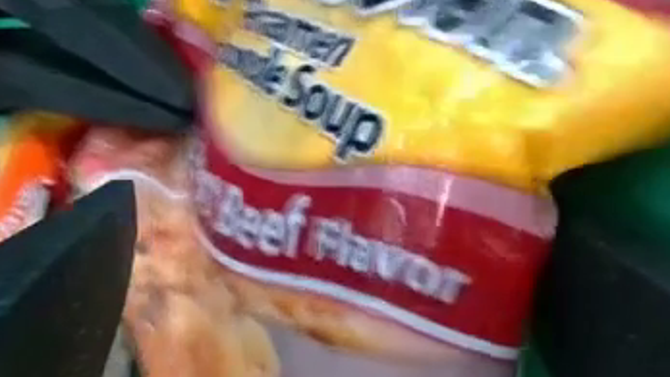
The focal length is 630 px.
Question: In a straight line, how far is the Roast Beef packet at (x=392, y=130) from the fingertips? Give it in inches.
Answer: 1.0 in

